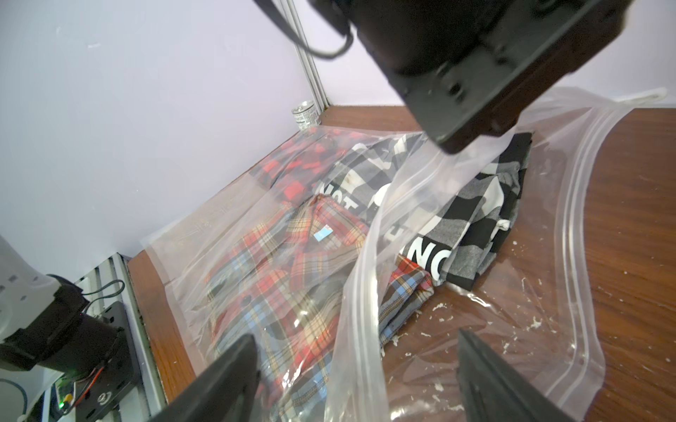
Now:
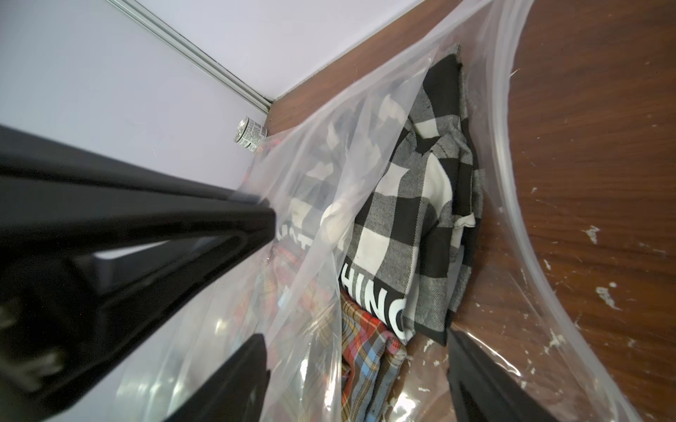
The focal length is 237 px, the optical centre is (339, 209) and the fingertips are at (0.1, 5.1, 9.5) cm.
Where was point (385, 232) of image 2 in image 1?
[438, 214]
